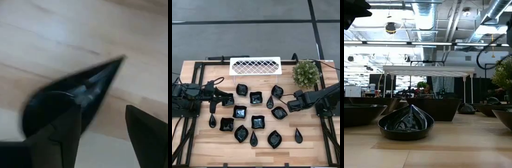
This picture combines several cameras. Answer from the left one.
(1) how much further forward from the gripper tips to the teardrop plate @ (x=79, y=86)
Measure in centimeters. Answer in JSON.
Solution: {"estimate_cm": 2.0}
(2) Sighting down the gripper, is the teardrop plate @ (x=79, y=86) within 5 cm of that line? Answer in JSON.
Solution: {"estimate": true}
